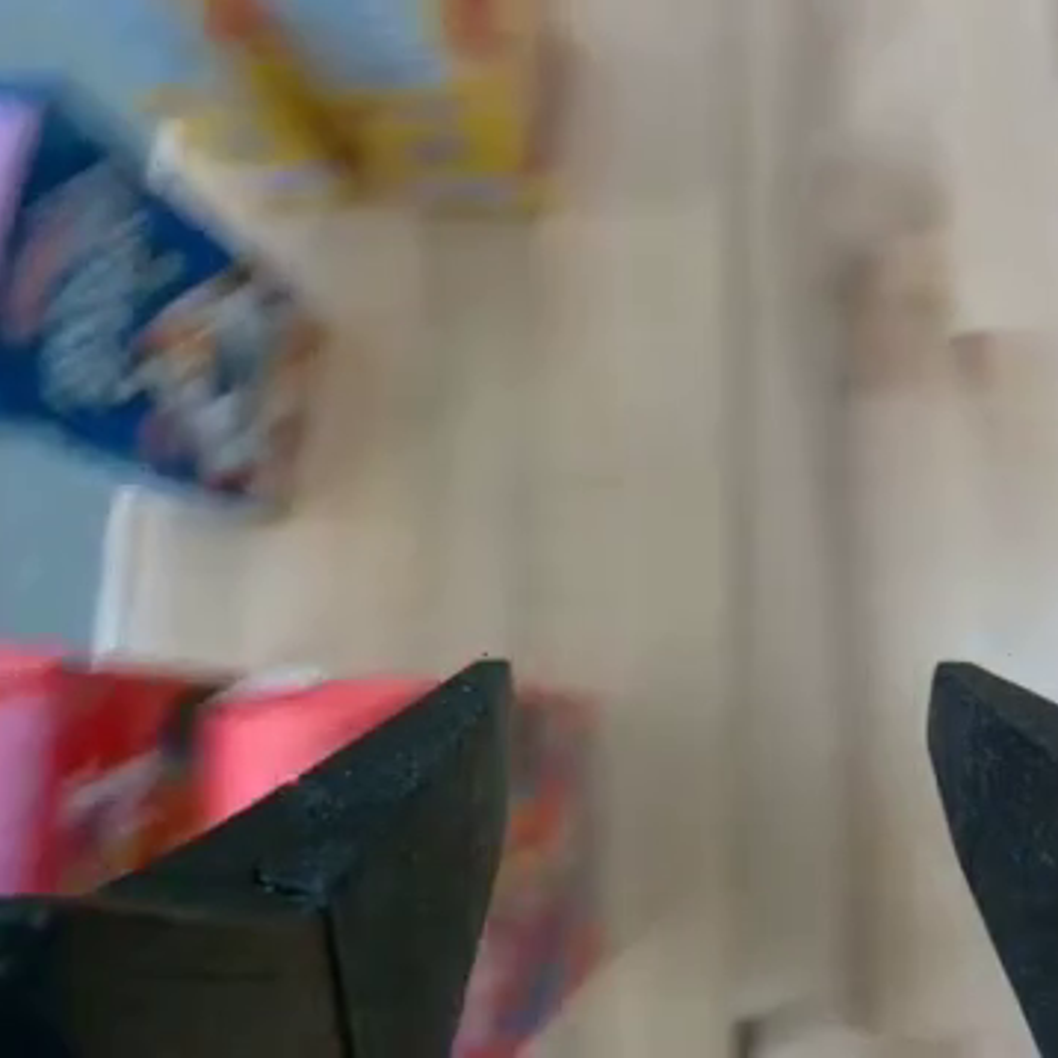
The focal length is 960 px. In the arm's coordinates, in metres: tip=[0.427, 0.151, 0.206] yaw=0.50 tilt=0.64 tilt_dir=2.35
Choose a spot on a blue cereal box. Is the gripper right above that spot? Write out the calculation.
Blue cereal box: pixel (42, 305)
Going straight down, the gripper lands at: (806, 756)
Offset right in the picture ≈ -0.151 m
Offset up in the picture ≈ 0.092 m
Picture right, in the arm's axes = (cos(yaw), sin(yaw)) = (cos(0.50), sin(0.50)) = (0.878, 0.479)
Picture up, in the arm's axes = (-sin(yaw), cos(yaw)) = (-0.479, 0.878)
Move = offset right · picture right + offset up · picture up = -0.151 · (0.878, 0.479) + 0.092 · (-0.479, 0.878) = (-0.177, 0.008) m
New position = tip + move = (0.427, 0.151) + (-0.177, 0.008) = (0.250, 0.159) m
Length of the move = √((-0.177)² + 0.008²) = 0.177 m
Lined up (within 0.02 m)? 0.177 ≥ 0.02, so no
